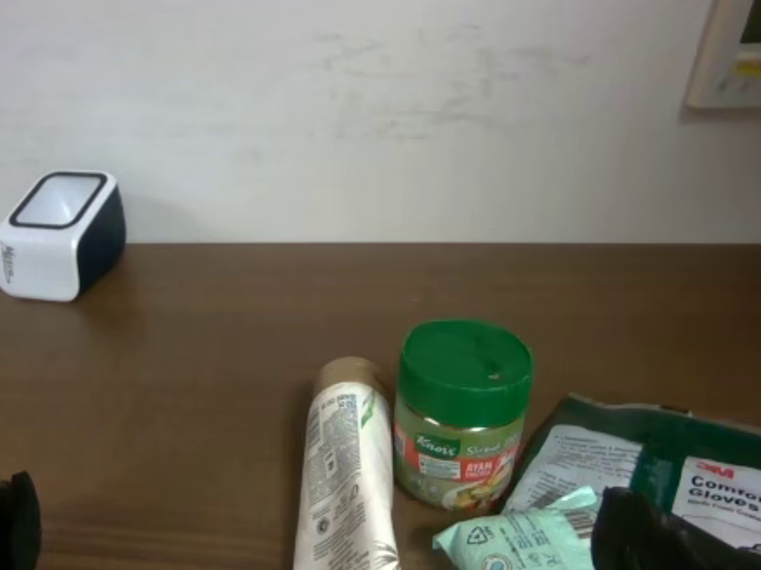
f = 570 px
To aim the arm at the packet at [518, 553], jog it 9 cm to the right and 12 cm down.
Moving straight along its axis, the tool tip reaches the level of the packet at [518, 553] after 10 cm.
